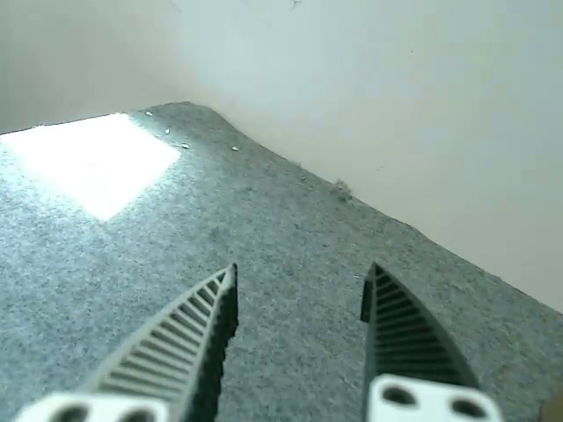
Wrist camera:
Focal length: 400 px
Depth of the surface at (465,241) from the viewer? 50.1 cm
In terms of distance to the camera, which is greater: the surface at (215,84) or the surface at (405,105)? the surface at (215,84)
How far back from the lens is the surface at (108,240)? 32.0 cm
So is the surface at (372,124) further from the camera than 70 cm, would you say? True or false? false
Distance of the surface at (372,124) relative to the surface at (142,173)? 28.6 cm
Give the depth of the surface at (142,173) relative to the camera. 41.2 cm
